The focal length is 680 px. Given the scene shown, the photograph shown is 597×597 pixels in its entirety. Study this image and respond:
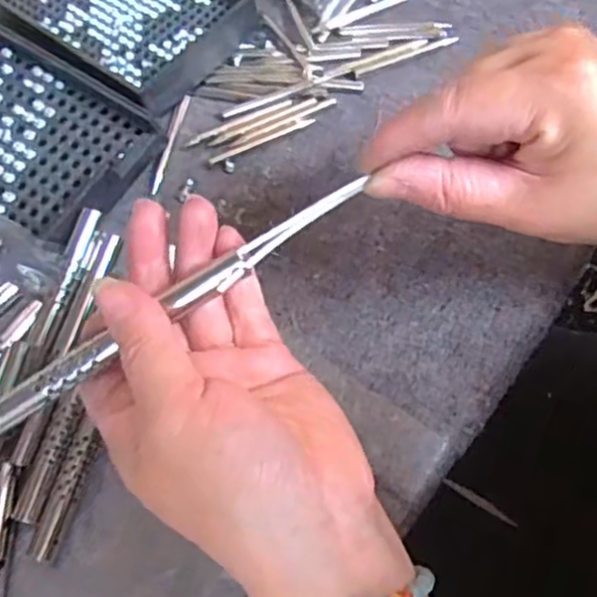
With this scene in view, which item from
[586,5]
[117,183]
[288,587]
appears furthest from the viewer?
[586,5]

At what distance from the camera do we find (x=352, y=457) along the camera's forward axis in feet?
0.724

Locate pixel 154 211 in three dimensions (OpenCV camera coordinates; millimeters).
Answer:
(-52, -32, 252)

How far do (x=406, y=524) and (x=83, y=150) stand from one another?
240mm

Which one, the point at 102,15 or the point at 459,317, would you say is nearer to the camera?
the point at 459,317

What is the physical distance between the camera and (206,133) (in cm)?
36.4

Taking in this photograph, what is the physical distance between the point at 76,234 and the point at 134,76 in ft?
0.317

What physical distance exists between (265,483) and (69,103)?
25.2 centimetres

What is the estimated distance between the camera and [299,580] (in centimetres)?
19.7

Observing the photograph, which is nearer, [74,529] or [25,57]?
[74,529]

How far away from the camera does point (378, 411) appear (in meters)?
0.296

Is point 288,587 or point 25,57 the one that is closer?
point 288,587

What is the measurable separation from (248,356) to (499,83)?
127 millimetres

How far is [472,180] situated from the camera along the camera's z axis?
0.223 m

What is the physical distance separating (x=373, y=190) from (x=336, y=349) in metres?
0.100

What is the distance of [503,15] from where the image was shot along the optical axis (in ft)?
1.250

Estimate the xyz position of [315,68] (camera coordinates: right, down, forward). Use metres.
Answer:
(0.010, -0.128, 0.376)

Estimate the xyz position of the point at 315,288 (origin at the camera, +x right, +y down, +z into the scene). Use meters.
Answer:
(0.009, -0.005, 0.325)

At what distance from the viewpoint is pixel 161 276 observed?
0.253 metres

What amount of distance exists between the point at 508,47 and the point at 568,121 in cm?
3.9

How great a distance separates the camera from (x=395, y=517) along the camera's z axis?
280 mm

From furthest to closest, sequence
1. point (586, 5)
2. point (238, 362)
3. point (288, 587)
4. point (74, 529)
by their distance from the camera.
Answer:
point (586, 5)
point (74, 529)
point (238, 362)
point (288, 587)

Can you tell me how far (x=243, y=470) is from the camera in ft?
0.653
